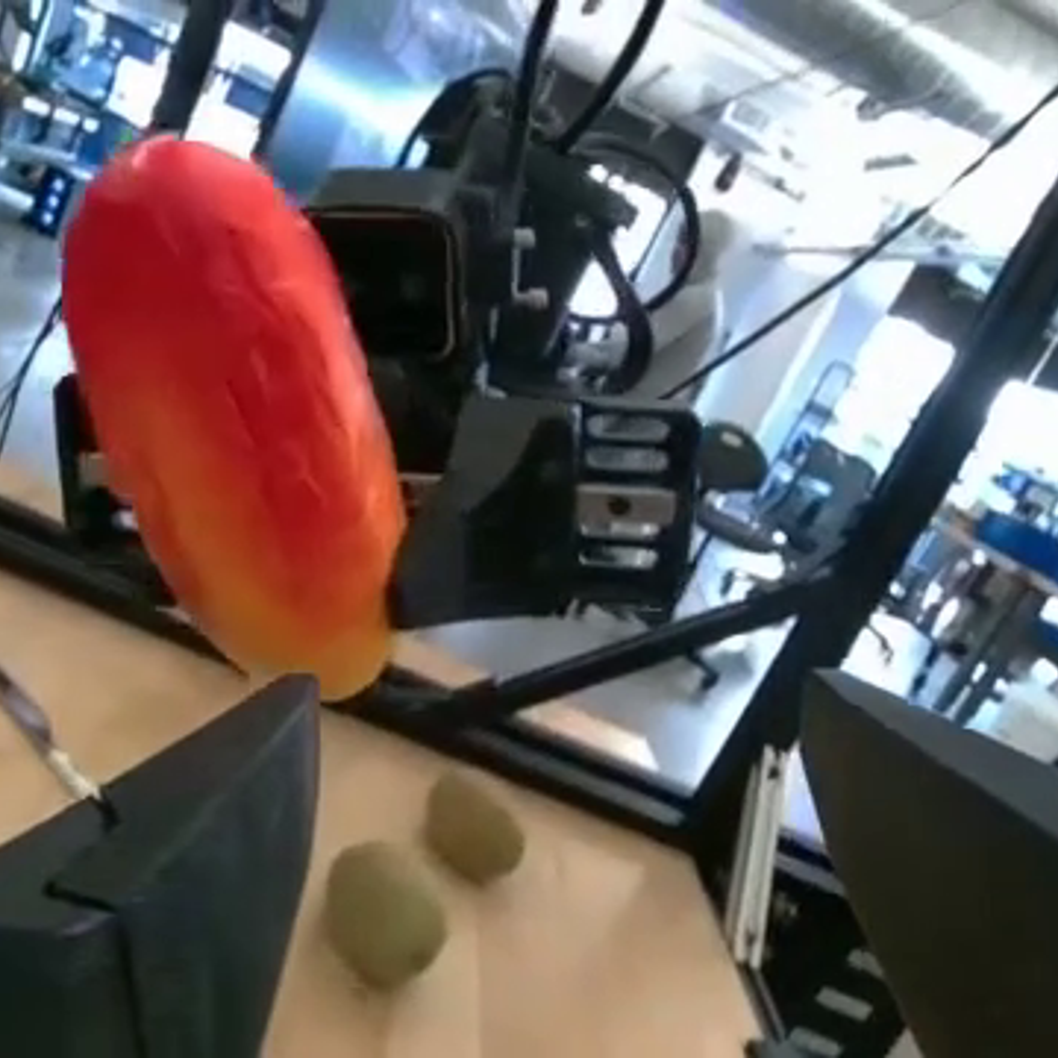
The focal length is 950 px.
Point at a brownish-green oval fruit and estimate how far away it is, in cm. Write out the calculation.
Pixel: (386, 921)
Endpoints: (350, 851), (413, 977)
Apparent size = √((413 − 350)² + (977 − 851)²) = 141 px
Actual size ≈ 6.6 cm
Depth = focal length × actual size ÷ apparent size = 950 × 6.6 ÷ 141 = 44.5 cm
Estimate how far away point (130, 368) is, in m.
0.174
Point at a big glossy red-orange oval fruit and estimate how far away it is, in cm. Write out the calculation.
Pixel: (242, 439)
Endpoints: (110, 462), (364, 381)
Apparent size = √((364 − 110)² + (462 − 381)²) = 267 px
Actual size ≈ 5.1 cm
Depth = focal length × actual size ÷ apparent size = 950 × 5.1 ÷ 267 = 18.1 cm
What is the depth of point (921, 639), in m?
4.932
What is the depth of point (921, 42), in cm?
396.2
